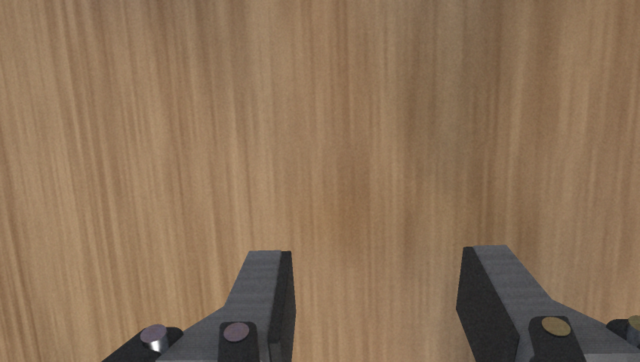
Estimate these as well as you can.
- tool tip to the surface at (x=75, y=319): 11.8 cm
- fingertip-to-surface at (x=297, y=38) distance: 7.1 cm
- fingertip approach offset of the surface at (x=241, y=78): 4.2 cm
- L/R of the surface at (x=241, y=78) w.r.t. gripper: Left
